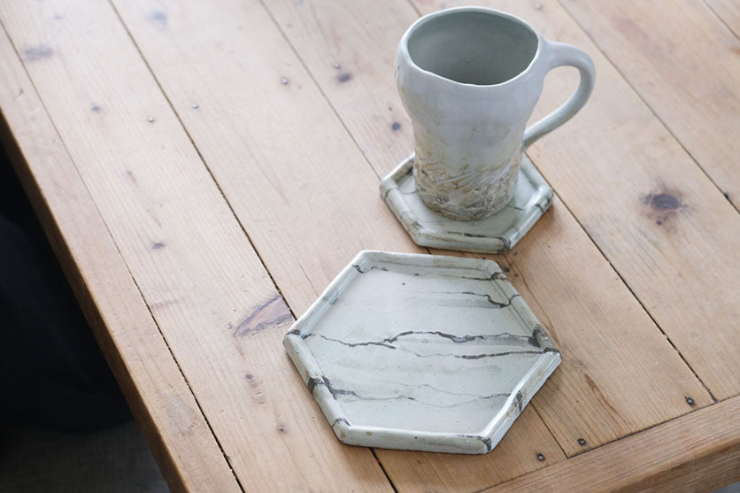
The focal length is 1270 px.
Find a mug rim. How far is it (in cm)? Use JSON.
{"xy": [469, 10], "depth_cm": 76.2}
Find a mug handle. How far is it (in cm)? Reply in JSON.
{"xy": [577, 96], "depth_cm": 77.9}
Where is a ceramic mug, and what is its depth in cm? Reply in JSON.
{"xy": [477, 103], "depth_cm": 71.9}
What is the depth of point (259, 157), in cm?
83.7
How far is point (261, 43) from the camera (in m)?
0.898
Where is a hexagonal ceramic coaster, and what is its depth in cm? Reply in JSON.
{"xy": [421, 352], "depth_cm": 75.2}
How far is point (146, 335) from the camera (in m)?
0.762
